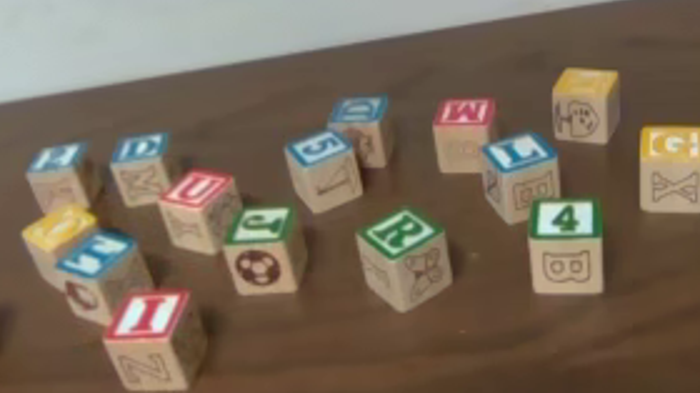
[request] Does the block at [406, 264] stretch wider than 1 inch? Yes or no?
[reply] yes
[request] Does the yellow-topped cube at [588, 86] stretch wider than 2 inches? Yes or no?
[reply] no
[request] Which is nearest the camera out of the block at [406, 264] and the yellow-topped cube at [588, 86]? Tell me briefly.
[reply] The block is closest.
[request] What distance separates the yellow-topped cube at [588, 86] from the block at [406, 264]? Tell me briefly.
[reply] They're about 6.5 inches apart.
